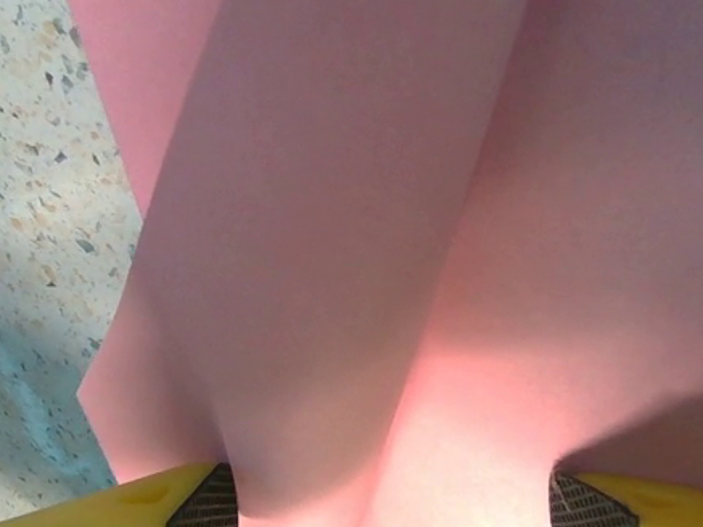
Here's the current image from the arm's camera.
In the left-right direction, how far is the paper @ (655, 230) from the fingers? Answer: right: 1.0 inches
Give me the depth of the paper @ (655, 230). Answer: 2.6 inches
